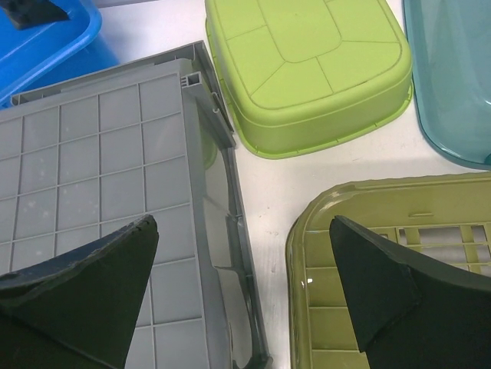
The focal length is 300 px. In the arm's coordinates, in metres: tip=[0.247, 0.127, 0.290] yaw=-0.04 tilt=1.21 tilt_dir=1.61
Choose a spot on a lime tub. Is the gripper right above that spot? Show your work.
Lime tub: at (314, 72)
Spot straight below the gripper: (283, 263)
Error right in the image: about 0.055 m
Error up in the image: about 0.236 m
Image right, in the arm's axes = (cos(yaw), sin(yaw)) = (cos(-0.04), sin(-0.04)) = (0.999, -0.040)
Image up, in the arm's axes = (-sin(yaw), cos(yaw)) = (0.040, 0.999)
Move = error right * image right + error up * image up = 0.055 * (0.999, -0.040) + 0.236 * (0.040, 0.999) = (0.064, 0.234) m
Goal = tip + move = (0.247, 0.127) + (0.064, 0.234) = (0.311, 0.361) m
Distance to move = sqrt(0.064^2 + 0.234^2) = 0.243 m
Lined up (within 0.02 m)? 0.243 >= 0.02, so no
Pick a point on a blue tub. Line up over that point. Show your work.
Blue tub: at (62, 55)
Spot straight below the gripper: (283, 263)
Error right in the image: about -0.301 m
Error up in the image: about 0.282 m
Image right, in the arm's axes = (cos(yaw), sin(yaw)) = (cos(-0.04), sin(-0.04)) = (0.999, -0.040)
Image up, in the arm's axes = (-sin(yaw), cos(yaw)) = (0.040, 0.999)
Move = error right * image right + error up * image up = -0.301 * (0.999, -0.040) + 0.282 * (0.040, 0.999) = (-0.289, 0.294) m
Goal = tip + move = (0.247, 0.127) + (-0.289, 0.294) = (-0.042, 0.421) m
Distance to move = sqrt((-0.289)^2 + 0.294^2) = 0.412 m
Lined up before moving (within 0.02 m)? 0.412 >= 0.02, so no
